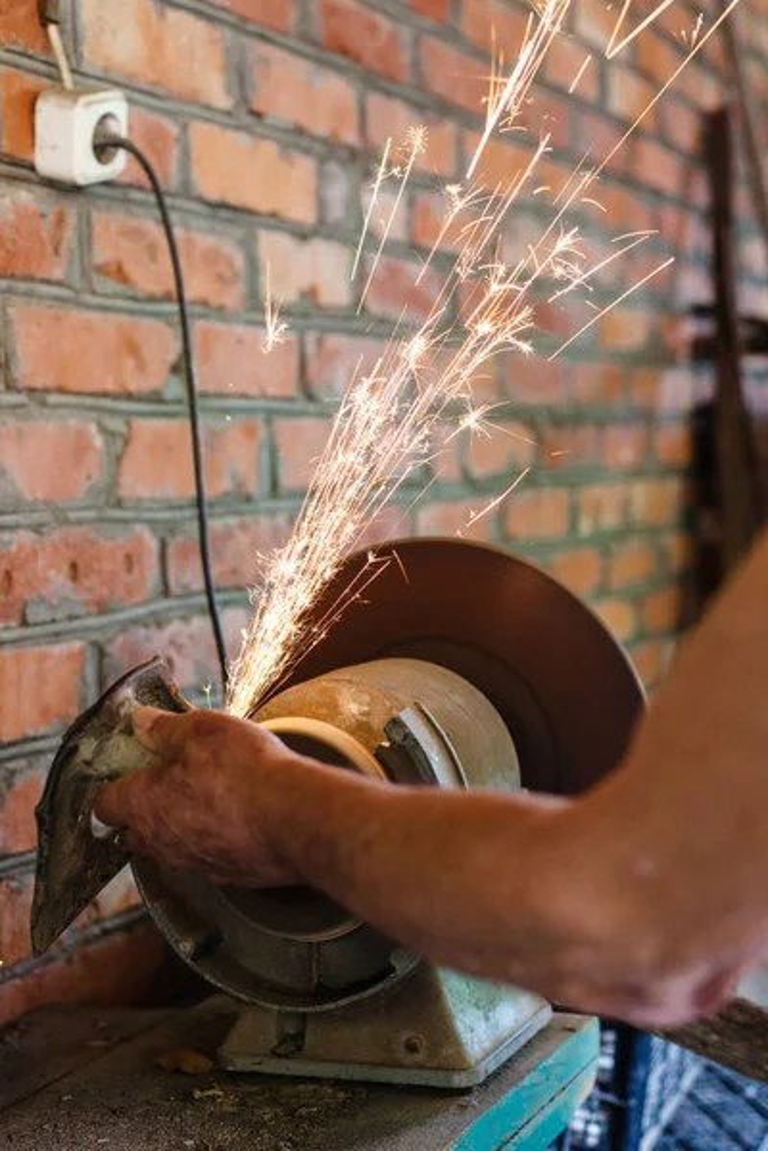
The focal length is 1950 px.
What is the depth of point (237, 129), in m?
3.12
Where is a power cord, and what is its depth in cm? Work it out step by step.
Position in the image: (191, 388)
Endpoints: (133, 142), (225, 695)
Size in pixels = √((225 - 133)² + (695 - 142)²) = 561 px
True size ≈ 80.1 cm
Distance from the camera = focal length · true size / size in pixels = 1950 · 80.1 / 561 = 278.4 cm
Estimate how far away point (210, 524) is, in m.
3.11
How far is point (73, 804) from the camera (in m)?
2.40
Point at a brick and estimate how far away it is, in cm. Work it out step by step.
Position in the image: (104, 355)
Endpoints: (16, 344), (175, 359)
Size in pixels = √((175 - 16)² + (359 - 344)²) = 160 px
True size ≈ 23.5 cm
Distance from the camera = focal length · true size / size in pixels = 1950 · 23.5 / 160 = 286.4 cm
